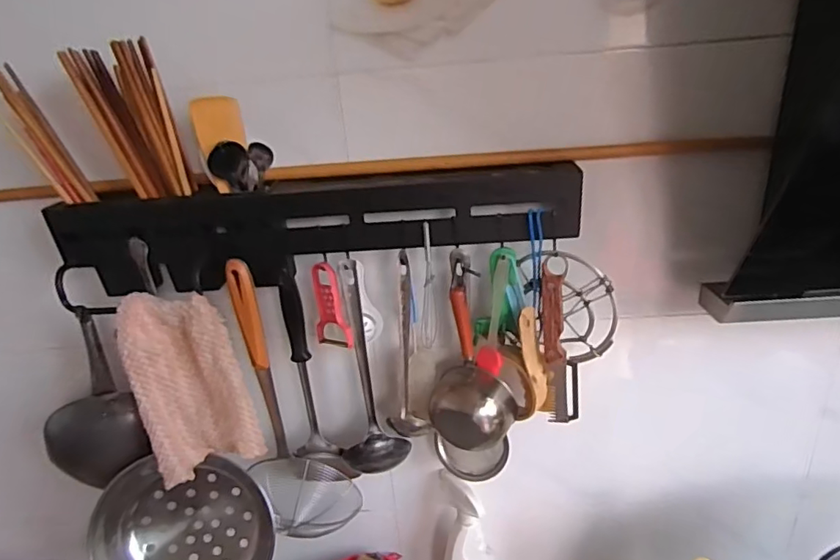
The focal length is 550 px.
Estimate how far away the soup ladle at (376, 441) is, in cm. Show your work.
Edges: (356, 261), (361, 473)
Physical size ≈ 26.3 cm
Size in pixels = √((361 − 356)² + (473 − 261)²) = 212 px
Distance from the camera = focal length × physical size / size in pixels = 550 × 26.3 / 212 = 68.2 cm
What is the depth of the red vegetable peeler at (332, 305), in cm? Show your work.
Edges: (324, 260), (335, 345)
Physical size ≈ 9.9 cm
Size in pixels = √((335 − 324)² + (345 − 260)²) = 86 px
Distance from the camera = focal length × physical size / size in pixels = 550 × 9.9 / 86 = 63.3 cm
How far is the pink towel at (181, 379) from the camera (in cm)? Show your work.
Edges: (127, 295), (190, 479)
Physical size ≈ 22.9 cm
Size in pixels = √((190 − 127)² + (479 − 295)²) = 194 px
Distance from the camera = focal length × physical size / size in pixels = 550 × 22.9 / 194 = 64.9 cm
